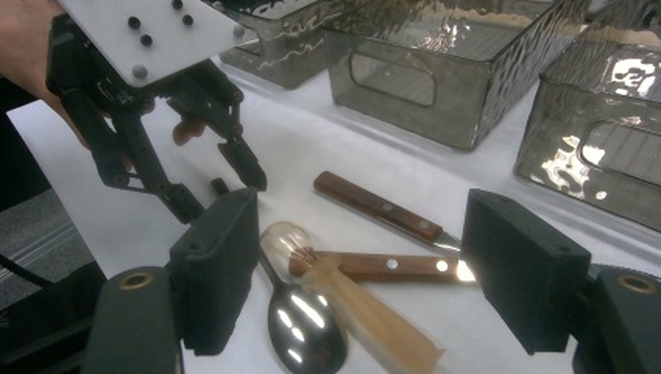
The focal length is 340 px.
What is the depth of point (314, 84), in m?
0.381
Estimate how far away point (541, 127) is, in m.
0.208
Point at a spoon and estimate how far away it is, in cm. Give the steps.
Location: (306, 331)
Opposite edges: (268, 315), (330, 308)
Apparent size = √((330 - 268)² + (315 - 308)²) = 62 px
Actual size ≈ 3.3 cm
Distance = focal length · actual size / apparent size = 340 · 3.3 / 62 = 18.1 cm
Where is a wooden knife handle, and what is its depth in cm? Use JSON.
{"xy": [334, 186], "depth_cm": 24.7}
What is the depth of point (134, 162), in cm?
19.0
